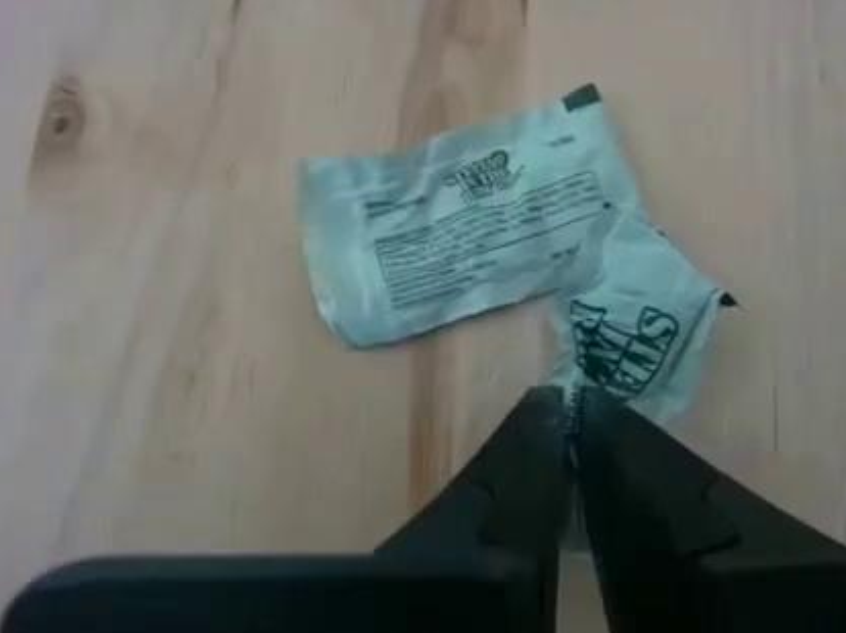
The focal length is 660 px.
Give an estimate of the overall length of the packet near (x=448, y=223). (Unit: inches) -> It comes to about 2.3 inches.
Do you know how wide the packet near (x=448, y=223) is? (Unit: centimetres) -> About 3.3 centimetres across.
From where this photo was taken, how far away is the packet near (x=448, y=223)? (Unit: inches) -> Estimated at 4.6 inches.
